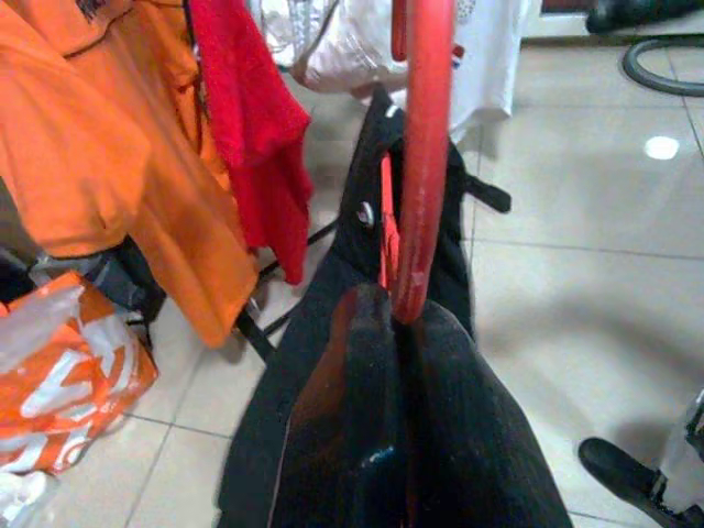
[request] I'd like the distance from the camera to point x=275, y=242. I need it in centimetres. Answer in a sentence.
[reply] Seen from the camera, point x=275, y=242 lies at a depth of 78.9 centimetres.
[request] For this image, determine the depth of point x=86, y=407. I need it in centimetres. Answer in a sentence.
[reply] The range from the camera to point x=86, y=407 is 78.0 centimetres.
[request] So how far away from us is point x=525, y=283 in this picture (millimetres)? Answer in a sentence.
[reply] In this image, the depth of point x=525, y=283 is roughly 935 millimetres.
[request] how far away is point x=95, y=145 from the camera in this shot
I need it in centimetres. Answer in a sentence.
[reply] From the lens, point x=95, y=145 is about 43.5 centimetres away.
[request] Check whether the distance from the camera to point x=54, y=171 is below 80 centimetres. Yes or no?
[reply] Yes.
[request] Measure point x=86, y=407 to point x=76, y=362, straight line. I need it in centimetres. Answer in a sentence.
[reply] Measured in 3D, the distance from point x=86, y=407 to point x=76, y=362 is 11.5 centimetres.
